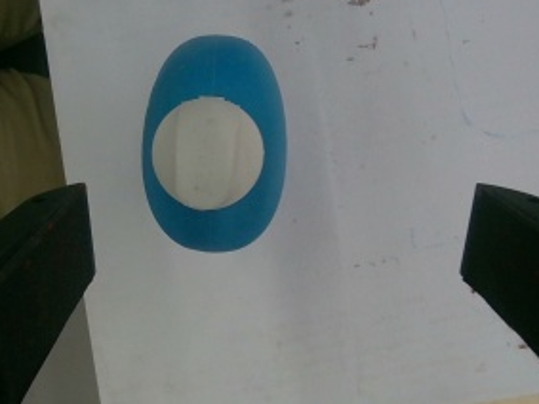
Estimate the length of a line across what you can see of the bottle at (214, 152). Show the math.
Physical size ~ 8.2 cm
Edge pixels: (214, 35), (214, 250)
Apparent size = 250 - 35 = 215 px
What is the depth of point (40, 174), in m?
0.411
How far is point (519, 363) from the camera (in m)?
0.309
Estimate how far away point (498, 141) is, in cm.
31.0
